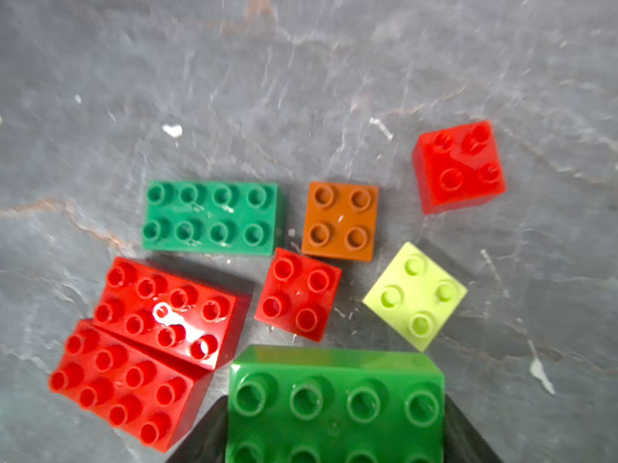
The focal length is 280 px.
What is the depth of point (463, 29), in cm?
15.1
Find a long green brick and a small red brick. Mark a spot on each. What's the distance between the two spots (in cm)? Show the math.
Long green brick: pixel (335, 427), depth ≈ 7.9 cm
Small red brick: pixel (299, 294), depth ≈ 12.3 cm
Offset across the image ≈ 3.2 cm
Depth offset = 12.3 − 7.9 = 4.4 cm
Distance = √(offset across the image² + depth offset²) = √(3.2² + 4.4²) = 5.4 cm
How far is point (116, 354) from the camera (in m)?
0.127
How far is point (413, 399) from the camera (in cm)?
7.6
